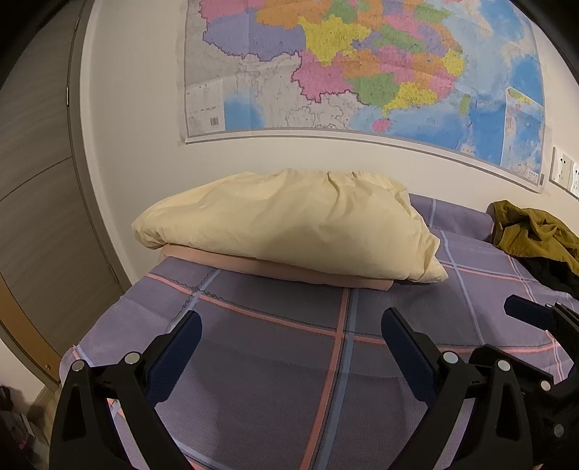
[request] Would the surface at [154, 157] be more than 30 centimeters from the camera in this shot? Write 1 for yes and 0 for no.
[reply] 1
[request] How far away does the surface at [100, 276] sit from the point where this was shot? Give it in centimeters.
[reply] Looks like 86.7 centimeters.
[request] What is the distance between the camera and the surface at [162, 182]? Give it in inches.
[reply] Around 24.1 inches.
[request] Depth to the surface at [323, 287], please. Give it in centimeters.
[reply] Somewhere near 23.4 centimeters.
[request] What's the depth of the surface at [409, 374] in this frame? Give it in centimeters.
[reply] Roughly 6.9 centimeters.
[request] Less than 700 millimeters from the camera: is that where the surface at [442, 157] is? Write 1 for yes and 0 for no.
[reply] 1
